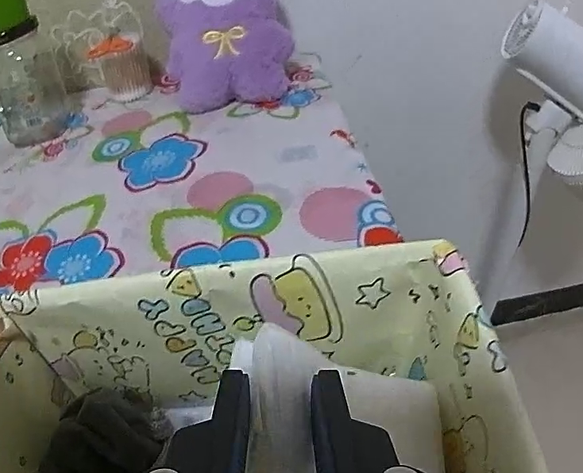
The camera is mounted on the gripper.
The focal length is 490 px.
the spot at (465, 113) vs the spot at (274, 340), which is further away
the spot at (465, 113)
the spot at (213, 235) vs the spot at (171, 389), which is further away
the spot at (213, 235)
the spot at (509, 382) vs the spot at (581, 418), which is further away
the spot at (581, 418)
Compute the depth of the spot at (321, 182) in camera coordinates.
38.5cm
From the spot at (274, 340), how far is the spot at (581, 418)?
110.9cm
